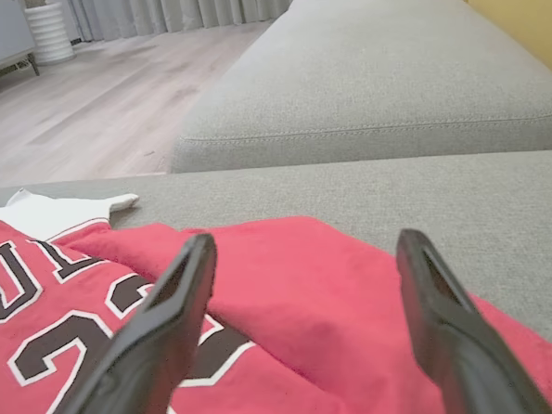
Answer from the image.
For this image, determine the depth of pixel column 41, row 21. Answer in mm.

about 2988 millimetres

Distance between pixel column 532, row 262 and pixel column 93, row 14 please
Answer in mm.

about 4146 millimetres

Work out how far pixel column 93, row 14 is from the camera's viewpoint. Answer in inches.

about 146.4 inches

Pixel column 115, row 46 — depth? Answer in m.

about 3.406 metres

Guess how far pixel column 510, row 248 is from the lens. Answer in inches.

about 9.4 inches

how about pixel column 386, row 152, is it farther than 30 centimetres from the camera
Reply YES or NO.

YES

